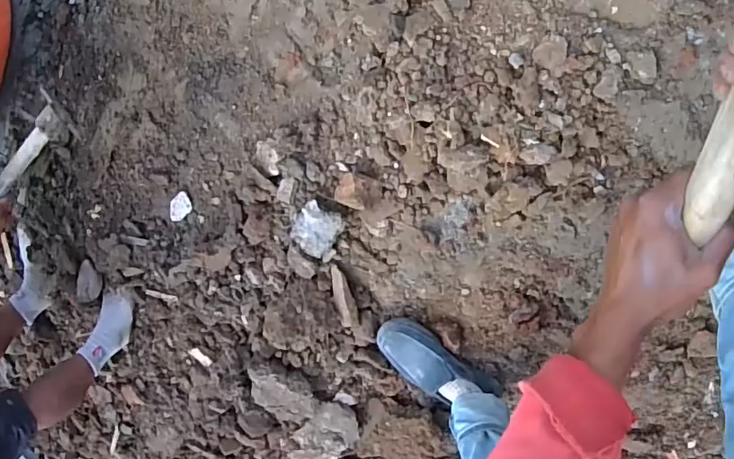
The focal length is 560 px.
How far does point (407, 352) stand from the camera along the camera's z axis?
1.04 m

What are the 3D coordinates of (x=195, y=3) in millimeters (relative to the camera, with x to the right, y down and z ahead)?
(-348, -418, 959)

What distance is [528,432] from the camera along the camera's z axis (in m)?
0.33

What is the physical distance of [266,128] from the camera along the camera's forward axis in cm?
100.5

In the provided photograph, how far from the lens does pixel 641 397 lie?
0.99 meters

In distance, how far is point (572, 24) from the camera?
763mm

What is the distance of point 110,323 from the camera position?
124.6 centimetres

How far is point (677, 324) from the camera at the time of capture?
91.3 cm

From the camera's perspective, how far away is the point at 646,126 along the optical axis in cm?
79.3

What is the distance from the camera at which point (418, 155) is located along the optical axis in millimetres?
892

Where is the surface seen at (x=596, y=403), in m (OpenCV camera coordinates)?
(0.140, 0.112, 0.315)

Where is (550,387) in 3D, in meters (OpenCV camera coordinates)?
(0.114, 0.102, 0.329)
